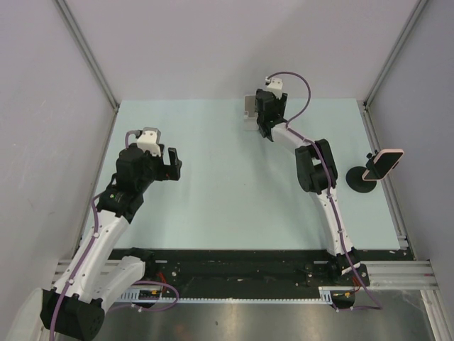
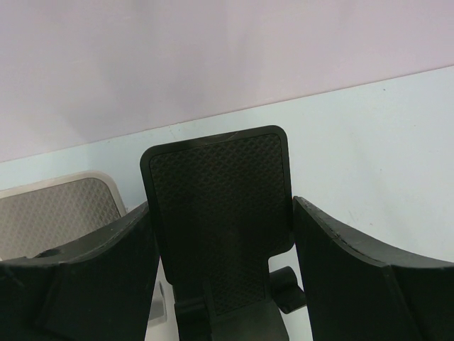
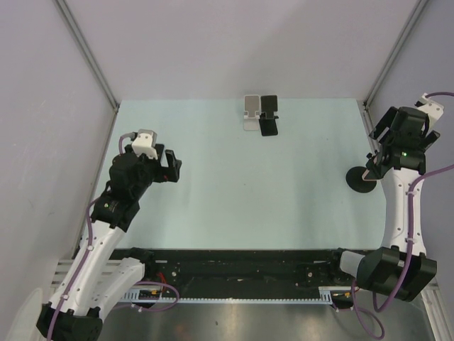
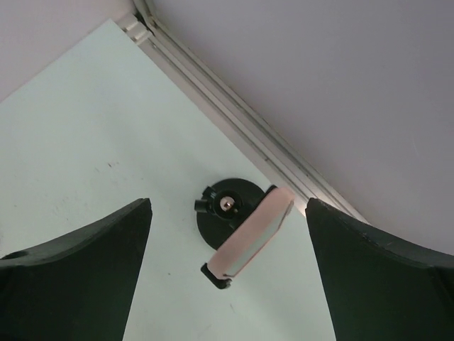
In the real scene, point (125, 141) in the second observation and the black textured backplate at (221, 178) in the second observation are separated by 0.181 m, point to point.
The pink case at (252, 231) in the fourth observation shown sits 0.174 m from the camera.
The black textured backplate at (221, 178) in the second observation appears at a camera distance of 0.126 m.
